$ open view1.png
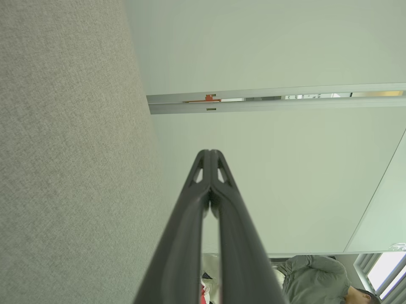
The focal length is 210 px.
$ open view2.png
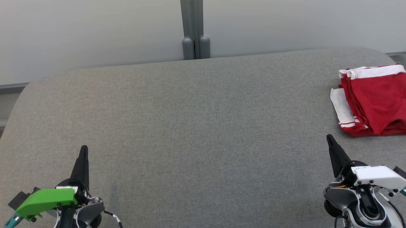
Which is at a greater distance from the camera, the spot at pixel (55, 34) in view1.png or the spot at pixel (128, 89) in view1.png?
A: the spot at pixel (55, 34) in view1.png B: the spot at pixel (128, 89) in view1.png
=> B: the spot at pixel (128, 89) in view1.png
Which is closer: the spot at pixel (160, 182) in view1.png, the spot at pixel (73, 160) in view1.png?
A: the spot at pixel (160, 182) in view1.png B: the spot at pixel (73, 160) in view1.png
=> B: the spot at pixel (73, 160) in view1.png
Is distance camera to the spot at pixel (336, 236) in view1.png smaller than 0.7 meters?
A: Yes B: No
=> B: No
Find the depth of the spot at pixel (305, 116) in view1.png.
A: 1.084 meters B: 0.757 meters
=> B: 0.757 meters
